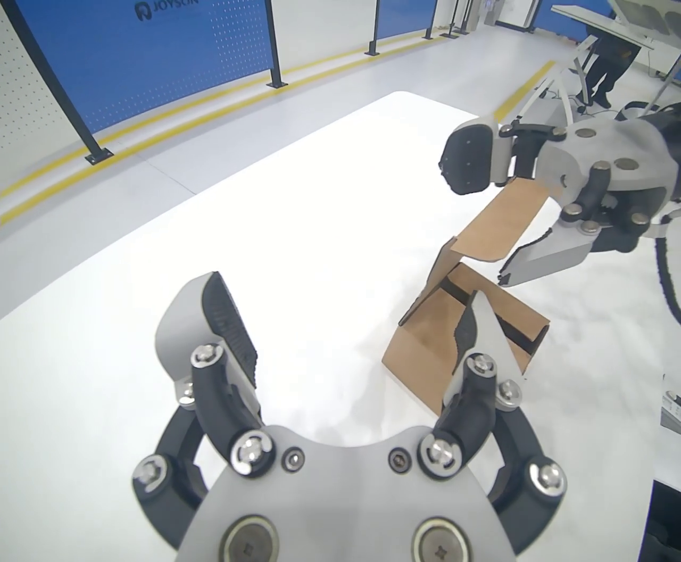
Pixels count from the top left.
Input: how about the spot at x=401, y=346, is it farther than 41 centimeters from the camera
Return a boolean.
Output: false
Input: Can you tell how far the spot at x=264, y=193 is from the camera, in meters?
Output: 0.362
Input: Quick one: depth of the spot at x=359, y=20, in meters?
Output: 2.231
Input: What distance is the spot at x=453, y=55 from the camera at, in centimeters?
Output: 282.8
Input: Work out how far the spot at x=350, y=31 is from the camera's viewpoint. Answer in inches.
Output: 88.2
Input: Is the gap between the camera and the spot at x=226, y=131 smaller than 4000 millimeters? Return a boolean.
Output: true
